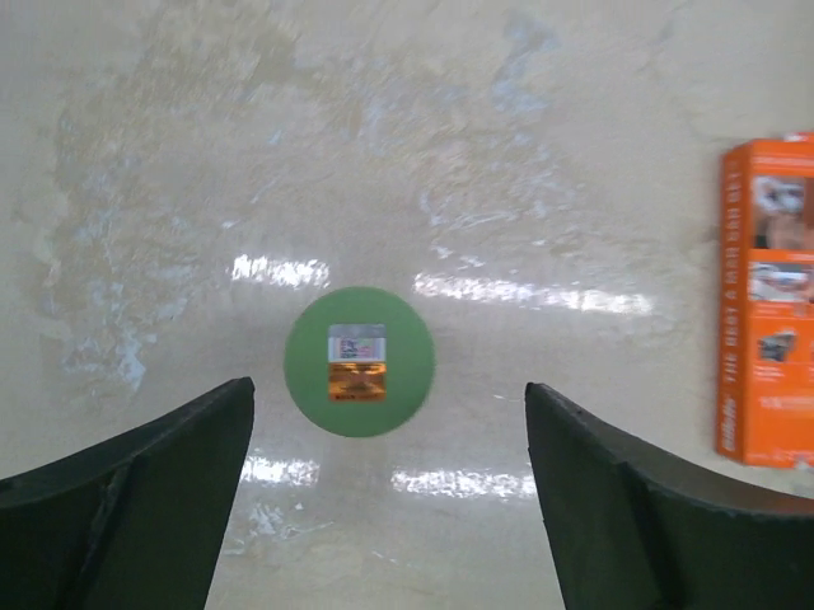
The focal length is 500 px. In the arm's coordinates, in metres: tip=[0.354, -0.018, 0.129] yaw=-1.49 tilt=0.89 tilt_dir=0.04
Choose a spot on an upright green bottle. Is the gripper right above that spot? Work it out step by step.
Upright green bottle: at (359, 362)
Where the gripper would land: (387, 387)
Offset right in the image ≈ -0.008 m
Offset up in the image ≈ 0.008 m
Image right, in the arm's axes = (cos(yaw), sin(yaw)) = (cos(-1.49), sin(-1.49)) = (0.081, -0.997)
Image up, in the arm's axes = (-sin(yaw), cos(yaw)) = (0.997, 0.081)
Move = offset right * image right + offset up * image up = -0.008 * (0.081, -0.997) + 0.008 * (0.997, 0.081) = (0.007, 0.009) m
Goal = tip + move = (0.354, -0.018) + (0.007, 0.009) = (0.361, -0.009) m
Distance to move = sqrt(0.007^2 + 0.009^2) = 0.011 m
Lined up (within 0.02 m)? 0.011 < 0.02, so yes
